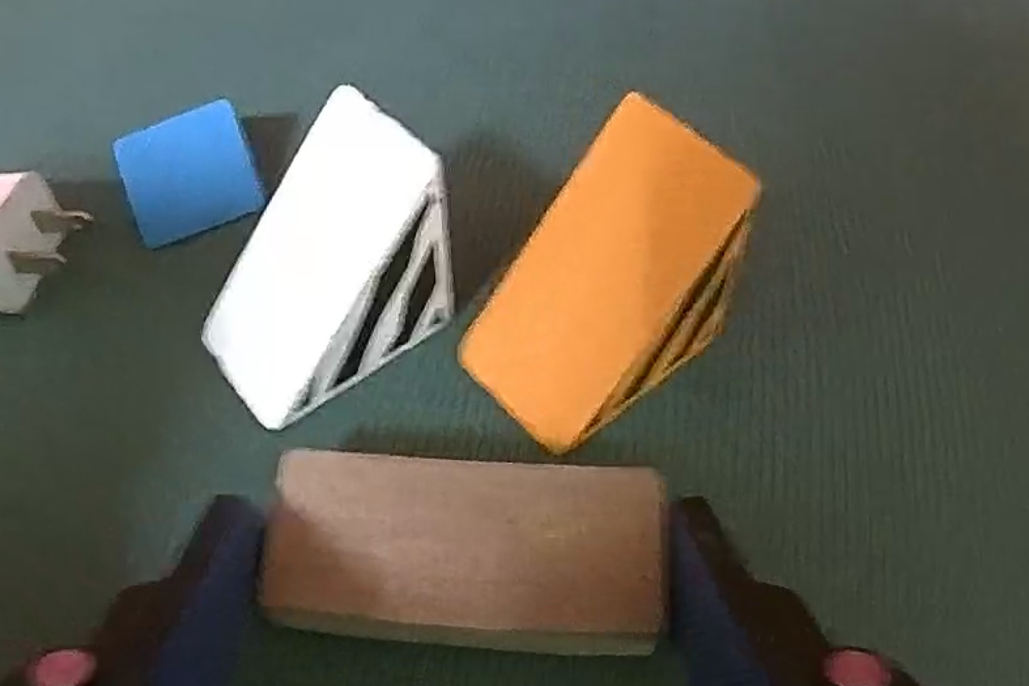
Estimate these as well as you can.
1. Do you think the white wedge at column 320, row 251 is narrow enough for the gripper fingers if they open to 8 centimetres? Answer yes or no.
Yes
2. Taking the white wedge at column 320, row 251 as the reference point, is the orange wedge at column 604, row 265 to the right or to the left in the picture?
Right
